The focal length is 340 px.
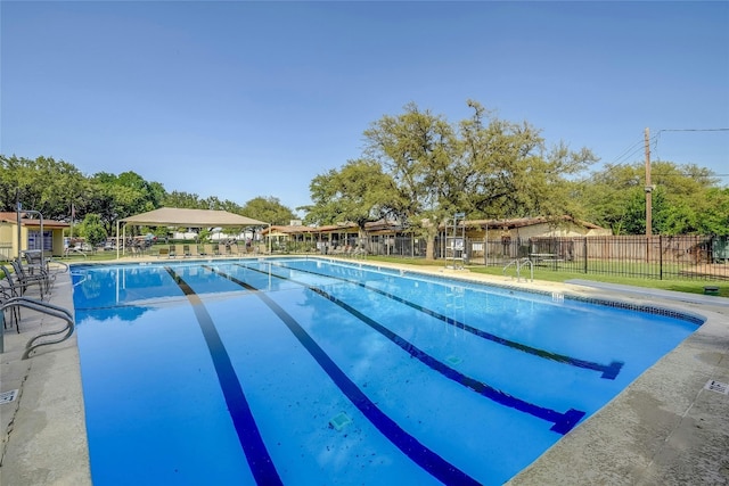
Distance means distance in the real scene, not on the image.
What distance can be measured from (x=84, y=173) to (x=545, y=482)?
47.9 meters

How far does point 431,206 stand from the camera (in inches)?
778

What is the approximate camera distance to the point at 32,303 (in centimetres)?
381

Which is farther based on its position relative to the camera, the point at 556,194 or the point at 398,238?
the point at 398,238

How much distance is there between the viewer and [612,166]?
38.6 m

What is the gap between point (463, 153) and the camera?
1852cm

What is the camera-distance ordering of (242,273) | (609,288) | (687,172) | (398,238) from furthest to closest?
(687,172) → (398,238) → (242,273) → (609,288)

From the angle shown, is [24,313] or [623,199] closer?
[24,313]

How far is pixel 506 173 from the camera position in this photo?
17984mm

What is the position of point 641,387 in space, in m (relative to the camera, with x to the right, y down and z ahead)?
(2.59, 1.35, 3.21)

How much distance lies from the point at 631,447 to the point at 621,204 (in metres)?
31.9

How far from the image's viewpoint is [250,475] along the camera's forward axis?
9.25 feet

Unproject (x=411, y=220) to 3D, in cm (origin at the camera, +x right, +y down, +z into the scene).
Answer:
(266, -128, 1933)

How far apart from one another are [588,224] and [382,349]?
24.8 m

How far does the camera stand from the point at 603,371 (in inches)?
192

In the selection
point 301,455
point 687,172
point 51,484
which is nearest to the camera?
point 51,484

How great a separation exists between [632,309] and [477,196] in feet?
38.7

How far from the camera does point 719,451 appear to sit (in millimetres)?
2143

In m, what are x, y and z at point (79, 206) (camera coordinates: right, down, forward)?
(-26.36, -3.37, 31.75)

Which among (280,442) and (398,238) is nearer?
(280,442)

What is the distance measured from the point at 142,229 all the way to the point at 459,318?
5186 centimetres

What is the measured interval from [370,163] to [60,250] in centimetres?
1999

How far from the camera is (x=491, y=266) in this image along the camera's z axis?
16906mm
